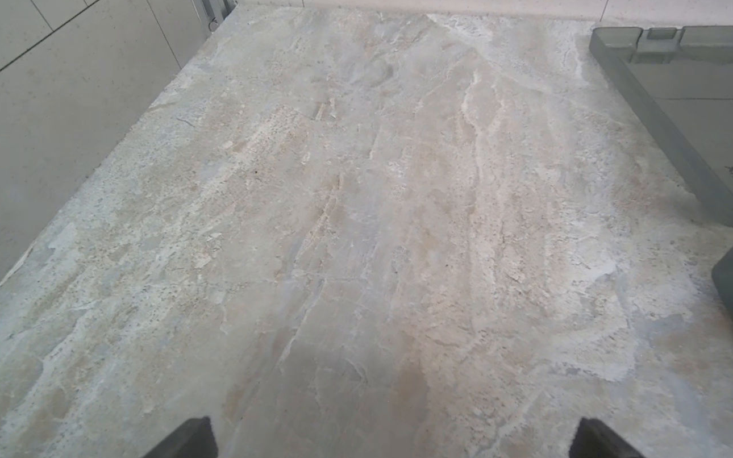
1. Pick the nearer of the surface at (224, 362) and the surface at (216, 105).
surface at (224, 362)
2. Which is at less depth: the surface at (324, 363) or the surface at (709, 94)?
surface at (324, 363)
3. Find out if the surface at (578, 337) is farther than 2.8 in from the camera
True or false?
true
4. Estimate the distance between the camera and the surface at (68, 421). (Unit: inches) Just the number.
6.7
